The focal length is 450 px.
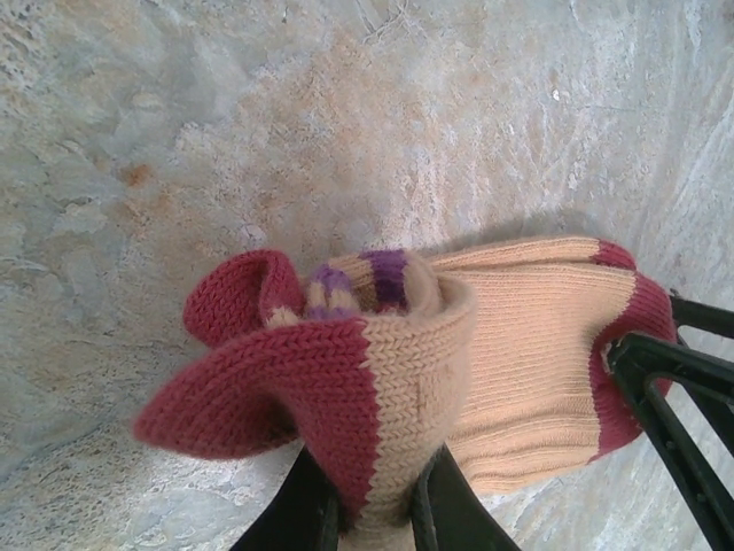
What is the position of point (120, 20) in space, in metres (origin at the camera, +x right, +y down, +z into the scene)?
(-0.044, -0.046, 0.080)

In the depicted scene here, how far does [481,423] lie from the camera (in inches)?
5.44

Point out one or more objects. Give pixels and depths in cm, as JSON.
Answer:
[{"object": "purple-striped cuff", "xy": [384, 273], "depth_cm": 10.3}, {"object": "peach sock", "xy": [538, 357], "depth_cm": 14.5}]

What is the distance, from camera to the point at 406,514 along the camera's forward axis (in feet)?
0.240

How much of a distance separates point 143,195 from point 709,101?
0.745ft

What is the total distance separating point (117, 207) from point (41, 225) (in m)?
0.013

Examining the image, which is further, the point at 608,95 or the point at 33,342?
the point at 608,95

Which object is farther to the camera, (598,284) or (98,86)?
(598,284)

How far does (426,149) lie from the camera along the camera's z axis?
0.120m

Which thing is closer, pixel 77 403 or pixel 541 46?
pixel 77 403

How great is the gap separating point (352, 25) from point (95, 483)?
114mm

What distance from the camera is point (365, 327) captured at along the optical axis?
7.1cm

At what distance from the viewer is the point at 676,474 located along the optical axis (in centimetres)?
13.7

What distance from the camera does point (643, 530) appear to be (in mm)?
242

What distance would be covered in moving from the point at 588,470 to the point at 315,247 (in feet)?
0.556

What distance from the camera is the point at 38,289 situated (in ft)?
0.265

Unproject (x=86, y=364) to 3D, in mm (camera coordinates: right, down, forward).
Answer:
(-55, 17, 87)

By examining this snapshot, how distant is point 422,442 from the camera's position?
71mm
